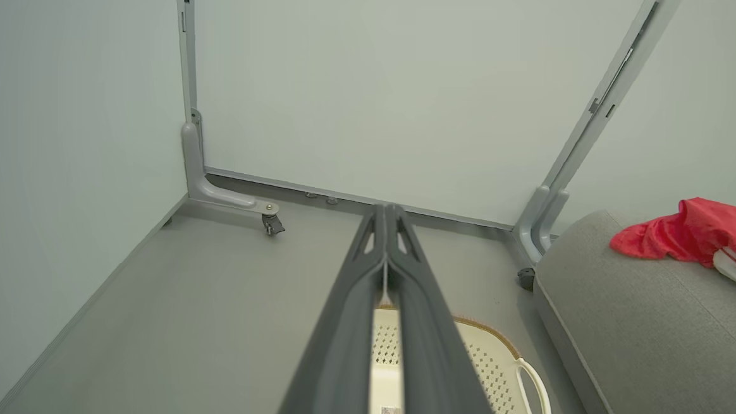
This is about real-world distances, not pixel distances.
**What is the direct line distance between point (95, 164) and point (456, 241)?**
86 centimetres.

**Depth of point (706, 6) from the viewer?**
61 centimetres.

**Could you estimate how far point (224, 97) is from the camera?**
74 centimetres.

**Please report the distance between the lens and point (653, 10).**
63 centimetres.

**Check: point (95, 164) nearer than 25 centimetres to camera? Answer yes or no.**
No.

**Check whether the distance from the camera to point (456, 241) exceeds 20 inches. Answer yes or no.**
Yes.

